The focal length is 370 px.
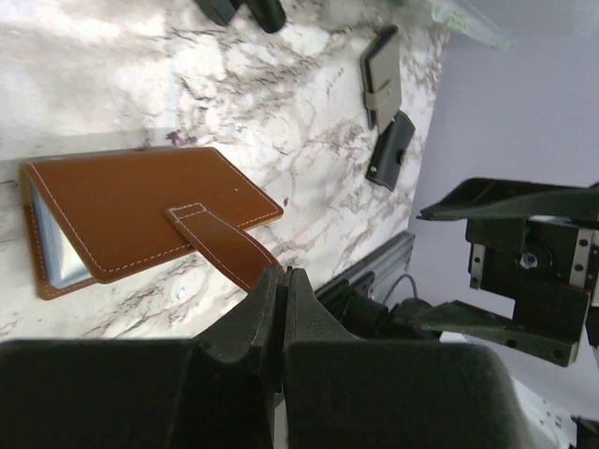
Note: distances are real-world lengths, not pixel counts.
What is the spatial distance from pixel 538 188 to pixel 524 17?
0.192m

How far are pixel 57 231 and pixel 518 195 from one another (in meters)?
0.312

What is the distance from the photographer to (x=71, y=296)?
0.215 m

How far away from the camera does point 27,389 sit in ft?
0.101

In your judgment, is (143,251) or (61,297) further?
(61,297)

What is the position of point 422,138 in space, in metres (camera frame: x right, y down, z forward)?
(0.227, -0.171, 0.694)

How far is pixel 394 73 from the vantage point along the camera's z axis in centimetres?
45.4

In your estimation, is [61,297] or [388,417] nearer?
[388,417]

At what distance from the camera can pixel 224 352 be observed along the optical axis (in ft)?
0.222

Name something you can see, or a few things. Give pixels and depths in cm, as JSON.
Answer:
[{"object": "black pouch", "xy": [390, 149], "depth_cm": 51.5}]

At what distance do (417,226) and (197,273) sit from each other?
24.26 inches

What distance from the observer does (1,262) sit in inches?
7.09

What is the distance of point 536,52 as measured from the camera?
2.014 feet

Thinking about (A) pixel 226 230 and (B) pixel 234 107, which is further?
(B) pixel 234 107

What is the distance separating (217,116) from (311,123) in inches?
4.99

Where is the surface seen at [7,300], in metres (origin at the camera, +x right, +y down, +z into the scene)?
(-0.152, 0.037, 0.188)

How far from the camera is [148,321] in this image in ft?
0.884

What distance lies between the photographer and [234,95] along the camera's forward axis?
274 millimetres
